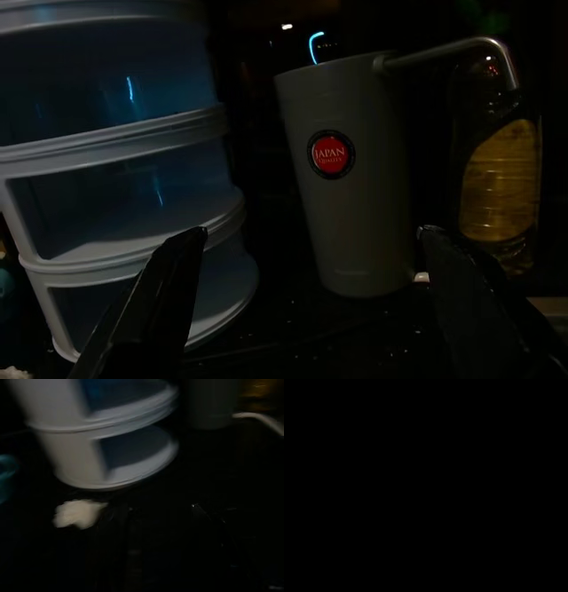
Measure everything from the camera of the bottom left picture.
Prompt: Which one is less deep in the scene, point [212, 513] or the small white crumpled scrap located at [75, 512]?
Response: point [212, 513]

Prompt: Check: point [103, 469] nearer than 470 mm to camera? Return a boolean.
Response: true

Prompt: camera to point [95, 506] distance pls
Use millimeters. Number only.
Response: 248

